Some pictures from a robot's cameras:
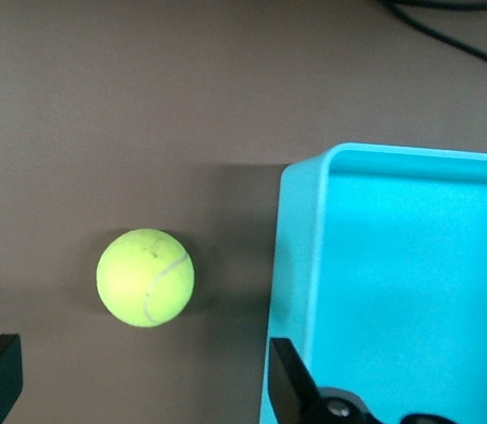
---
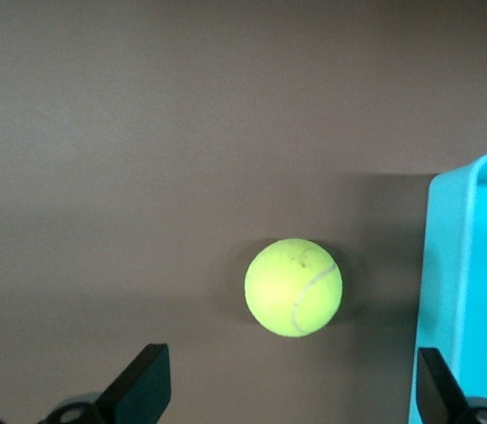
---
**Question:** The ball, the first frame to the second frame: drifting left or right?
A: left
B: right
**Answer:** B: right

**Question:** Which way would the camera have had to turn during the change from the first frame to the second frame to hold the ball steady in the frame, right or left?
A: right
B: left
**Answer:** A: right

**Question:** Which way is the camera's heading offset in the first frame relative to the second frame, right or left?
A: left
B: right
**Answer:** B: right

